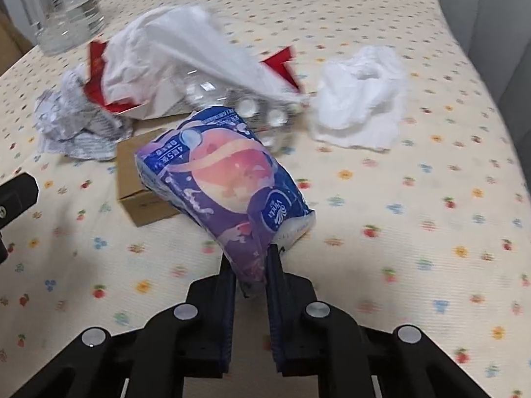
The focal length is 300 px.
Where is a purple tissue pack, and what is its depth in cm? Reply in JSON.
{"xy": [227, 179], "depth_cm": 11.7}
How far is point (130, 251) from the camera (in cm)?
14.8
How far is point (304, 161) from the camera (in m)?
0.18
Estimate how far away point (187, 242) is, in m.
0.15
